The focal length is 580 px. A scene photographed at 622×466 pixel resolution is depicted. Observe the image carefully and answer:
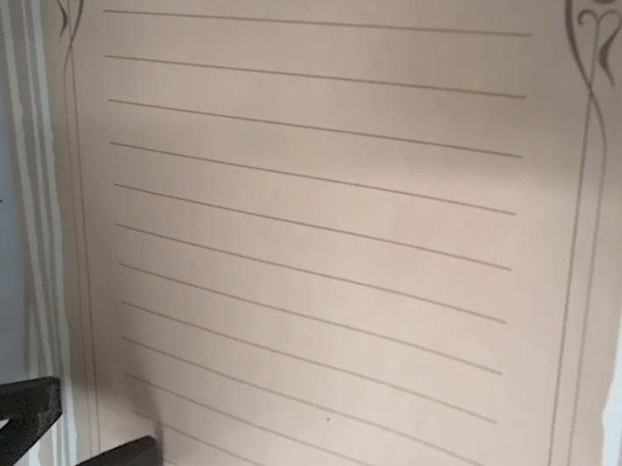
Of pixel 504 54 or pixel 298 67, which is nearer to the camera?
pixel 504 54

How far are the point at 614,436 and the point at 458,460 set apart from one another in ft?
0.131

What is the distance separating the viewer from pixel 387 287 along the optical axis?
0.482 ft

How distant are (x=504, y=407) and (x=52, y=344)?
0.162 meters

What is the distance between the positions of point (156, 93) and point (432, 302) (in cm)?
9.6

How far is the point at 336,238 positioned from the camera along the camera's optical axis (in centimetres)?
15.2

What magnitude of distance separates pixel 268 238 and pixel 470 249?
5.8cm

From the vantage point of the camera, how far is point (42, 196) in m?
0.213

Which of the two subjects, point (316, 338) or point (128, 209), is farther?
point (128, 209)

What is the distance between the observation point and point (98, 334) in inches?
8.44

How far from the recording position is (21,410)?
0.747 ft

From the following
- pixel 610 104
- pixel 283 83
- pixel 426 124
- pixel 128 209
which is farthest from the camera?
pixel 128 209

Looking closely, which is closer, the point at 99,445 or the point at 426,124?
the point at 426,124

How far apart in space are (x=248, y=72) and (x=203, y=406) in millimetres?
98

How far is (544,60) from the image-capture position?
111 millimetres

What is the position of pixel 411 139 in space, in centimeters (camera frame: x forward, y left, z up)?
(13.3, -2.4, 2.0)

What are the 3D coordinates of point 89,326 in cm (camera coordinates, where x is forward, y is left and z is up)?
(21.6, 6.9, -2.7)

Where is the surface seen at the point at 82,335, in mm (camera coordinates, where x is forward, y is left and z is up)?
(220, 72, -31)

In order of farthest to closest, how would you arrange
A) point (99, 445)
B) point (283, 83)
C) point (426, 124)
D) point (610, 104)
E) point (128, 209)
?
point (99, 445)
point (128, 209)
point (283, 83)
point (426, 124)
point (610, 104)

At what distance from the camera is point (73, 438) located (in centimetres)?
23.6

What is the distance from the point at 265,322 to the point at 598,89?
107mm

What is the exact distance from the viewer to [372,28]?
0.132m

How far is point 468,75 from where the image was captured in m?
0.121
